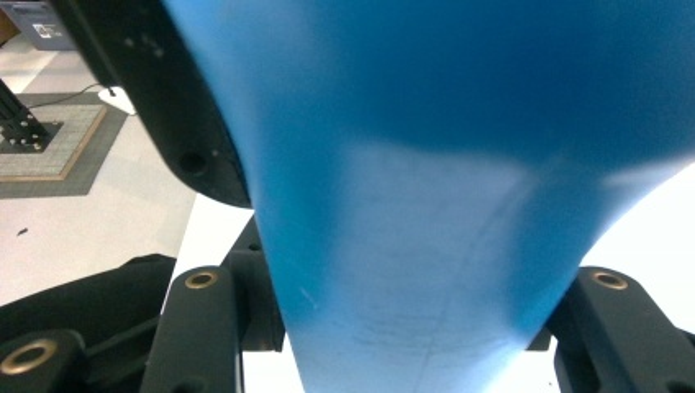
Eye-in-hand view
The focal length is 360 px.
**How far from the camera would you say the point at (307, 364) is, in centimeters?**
8.5 cm.

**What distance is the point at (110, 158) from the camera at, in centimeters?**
134.9 cm.

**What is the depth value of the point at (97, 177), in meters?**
1.281 m.

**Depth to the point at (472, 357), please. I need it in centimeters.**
7.2 cm.

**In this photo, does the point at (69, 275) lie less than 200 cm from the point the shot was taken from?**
Yes.

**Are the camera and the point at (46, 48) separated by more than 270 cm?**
No.

